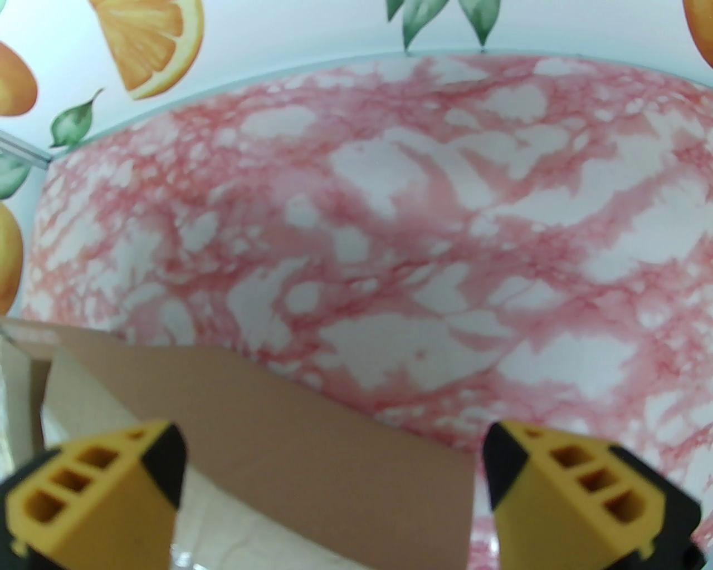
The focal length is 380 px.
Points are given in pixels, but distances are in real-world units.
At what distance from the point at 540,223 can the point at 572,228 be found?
0.090ft

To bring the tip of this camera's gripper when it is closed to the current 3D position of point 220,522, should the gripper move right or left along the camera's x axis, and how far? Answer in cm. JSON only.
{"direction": "left", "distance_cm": 4.4}

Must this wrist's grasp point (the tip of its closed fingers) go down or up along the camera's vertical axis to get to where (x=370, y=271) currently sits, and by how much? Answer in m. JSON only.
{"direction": "up", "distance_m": 0.046}

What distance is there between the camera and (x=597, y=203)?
0.227 metres

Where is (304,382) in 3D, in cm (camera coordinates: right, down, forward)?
(-2.3, 9.1, 28.5)

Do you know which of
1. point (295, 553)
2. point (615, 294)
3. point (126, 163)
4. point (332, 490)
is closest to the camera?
point (295, 553)

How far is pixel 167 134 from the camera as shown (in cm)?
40.9

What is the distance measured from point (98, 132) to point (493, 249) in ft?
2.061

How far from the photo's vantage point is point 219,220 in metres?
0.347

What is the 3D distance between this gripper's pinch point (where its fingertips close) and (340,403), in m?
0.190

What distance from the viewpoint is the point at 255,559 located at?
0.098m

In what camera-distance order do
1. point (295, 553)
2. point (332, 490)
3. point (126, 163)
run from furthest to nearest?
point (126, 163), point (332, 490), point (295, 553)

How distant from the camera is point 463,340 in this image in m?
0.249

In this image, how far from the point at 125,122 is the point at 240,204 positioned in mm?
312

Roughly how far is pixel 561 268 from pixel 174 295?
1.148ft

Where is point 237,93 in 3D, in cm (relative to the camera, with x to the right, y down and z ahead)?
(-11.0, -19.9, 37.8)

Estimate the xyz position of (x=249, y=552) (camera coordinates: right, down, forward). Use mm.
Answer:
(-31, 103, 99)

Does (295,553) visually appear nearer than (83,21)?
Yes

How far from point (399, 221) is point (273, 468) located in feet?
0.667

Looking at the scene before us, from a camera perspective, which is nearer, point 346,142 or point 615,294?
point 615,294

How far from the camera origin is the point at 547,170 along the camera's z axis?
247mm

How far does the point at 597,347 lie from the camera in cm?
21.1

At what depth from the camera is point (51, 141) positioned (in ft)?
1.756

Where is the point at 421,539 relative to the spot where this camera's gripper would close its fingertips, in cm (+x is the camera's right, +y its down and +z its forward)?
(3.1, 5.5, 1.8)

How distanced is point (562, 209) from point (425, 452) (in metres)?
0.202

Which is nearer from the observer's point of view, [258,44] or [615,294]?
[615,294]

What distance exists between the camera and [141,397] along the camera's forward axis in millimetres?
153
